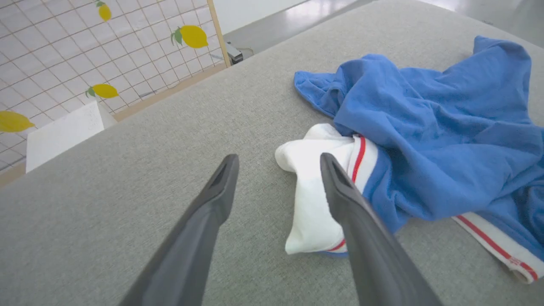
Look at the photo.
Q: Please tell me the depth of the white sleeve at (314, 212) as seen from the camera. Report lengths in mm.
A: 131
Q: Which sits closer to the camera, the garment at (425, 128) or pixel (326, 83), in this frame?
A: garment at (425, 128)
Q: What's the distance from my viewpoint to pixel (187, 111) (mm)?
A: 273
Q: how far apart the white sleeve at (314, 212) and the garment at (425, 128)
Report lengths in mm.
A: 140
